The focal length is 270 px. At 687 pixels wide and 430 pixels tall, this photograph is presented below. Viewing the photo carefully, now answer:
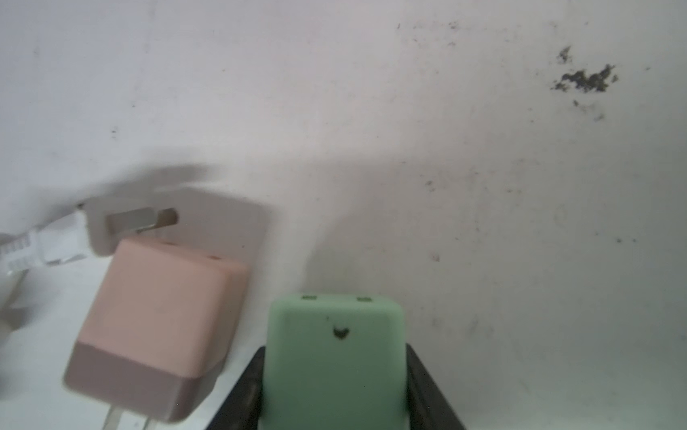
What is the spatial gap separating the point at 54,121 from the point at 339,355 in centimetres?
14.9

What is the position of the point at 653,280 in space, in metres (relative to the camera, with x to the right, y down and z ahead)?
(0.124, 0.024, 0.115)

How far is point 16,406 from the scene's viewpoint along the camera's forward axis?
0.332ft

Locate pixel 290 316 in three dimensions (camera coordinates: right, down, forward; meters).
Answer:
(-0.015, 0.027, 0.078)

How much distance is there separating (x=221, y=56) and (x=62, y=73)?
0.236 feet

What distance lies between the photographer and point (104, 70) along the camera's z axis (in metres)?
0.12

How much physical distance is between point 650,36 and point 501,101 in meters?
0.08

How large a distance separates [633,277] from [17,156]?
0.854ft

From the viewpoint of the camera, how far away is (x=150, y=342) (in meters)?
0.08

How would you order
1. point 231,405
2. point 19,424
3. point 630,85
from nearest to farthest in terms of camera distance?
point 231,405
point 19,424
point 630,85

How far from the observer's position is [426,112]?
4.70 inches

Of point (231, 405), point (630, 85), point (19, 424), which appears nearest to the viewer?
point (231, 405)

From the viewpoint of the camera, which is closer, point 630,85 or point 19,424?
point 19,424

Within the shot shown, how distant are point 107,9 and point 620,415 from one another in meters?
0.27

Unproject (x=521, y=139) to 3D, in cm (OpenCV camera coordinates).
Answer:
(7.8, -3.1, 12.0)

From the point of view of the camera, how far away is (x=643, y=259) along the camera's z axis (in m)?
0.12

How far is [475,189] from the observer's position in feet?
0.38

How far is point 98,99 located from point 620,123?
230 millimetres

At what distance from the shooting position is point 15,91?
0.372 ft

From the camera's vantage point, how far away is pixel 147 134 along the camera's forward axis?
11.2 cm

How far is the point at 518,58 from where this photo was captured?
0.409 feet

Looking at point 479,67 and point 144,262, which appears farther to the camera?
point 479,67

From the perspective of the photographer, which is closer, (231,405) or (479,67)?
(231,405)
